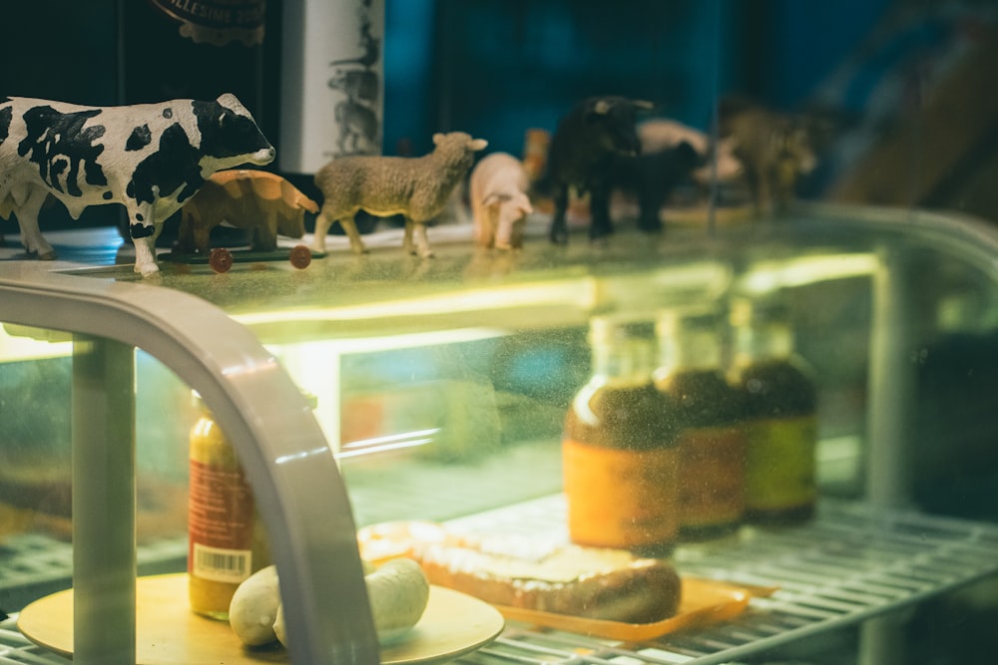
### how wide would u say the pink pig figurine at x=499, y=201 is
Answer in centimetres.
3

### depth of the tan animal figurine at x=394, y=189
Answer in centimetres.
102

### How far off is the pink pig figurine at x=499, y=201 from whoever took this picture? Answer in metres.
1.10

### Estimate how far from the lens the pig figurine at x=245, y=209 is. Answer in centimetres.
96

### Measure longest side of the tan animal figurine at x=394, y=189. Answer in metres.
0.10

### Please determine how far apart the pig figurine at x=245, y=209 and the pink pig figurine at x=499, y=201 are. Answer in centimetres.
19

